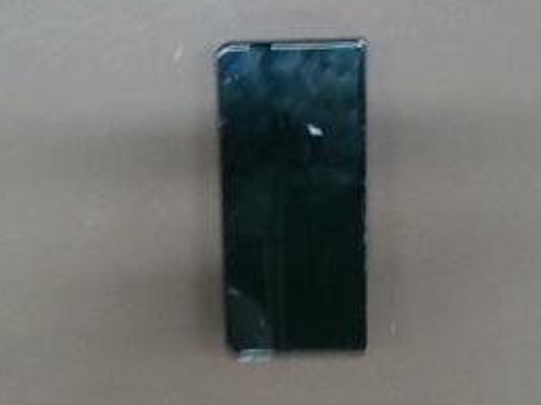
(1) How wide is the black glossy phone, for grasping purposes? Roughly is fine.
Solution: 7 cm
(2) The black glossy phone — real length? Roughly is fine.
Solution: 15 cm
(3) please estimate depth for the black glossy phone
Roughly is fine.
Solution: 38 cm
